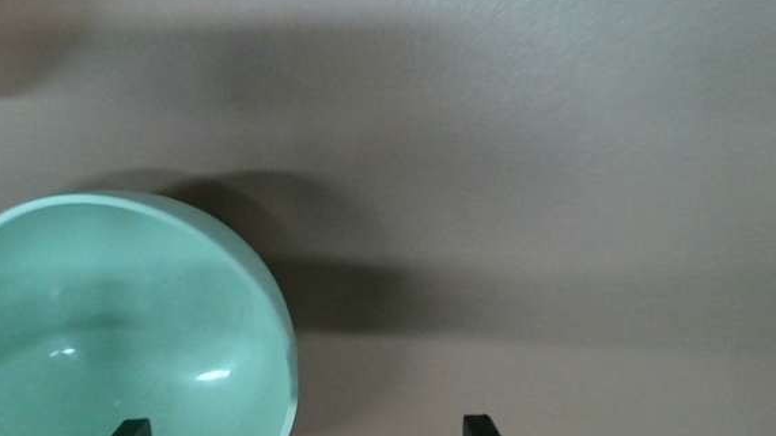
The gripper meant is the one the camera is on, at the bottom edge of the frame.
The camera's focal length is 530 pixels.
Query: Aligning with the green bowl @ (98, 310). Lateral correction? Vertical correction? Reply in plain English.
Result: Roughly 0.104 metres left and 0.013 metres up.
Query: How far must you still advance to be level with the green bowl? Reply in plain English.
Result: Approx. 0.086 metres.
